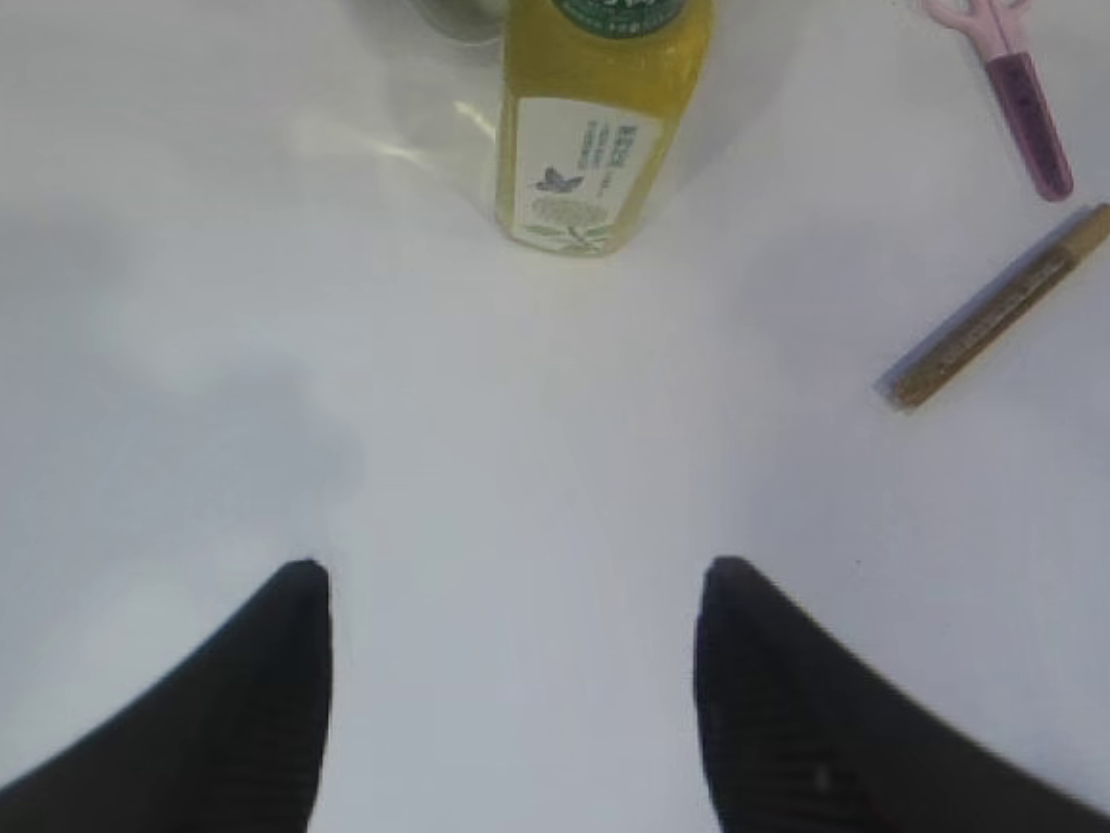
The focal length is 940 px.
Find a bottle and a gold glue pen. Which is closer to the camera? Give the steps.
Bottle: pixel (607, 31), depth ≈ 24.9 cm
Gold glue pen: pixel (1030, 283), depth ≈ 39.2 cm
Compare the depths: 24.9 < 39.2
Closer to the camera: bottle
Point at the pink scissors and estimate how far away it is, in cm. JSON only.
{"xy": [991, 22], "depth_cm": 42.8}
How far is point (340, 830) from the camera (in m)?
0.348
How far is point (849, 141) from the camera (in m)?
0.416
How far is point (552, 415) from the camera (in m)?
0.385
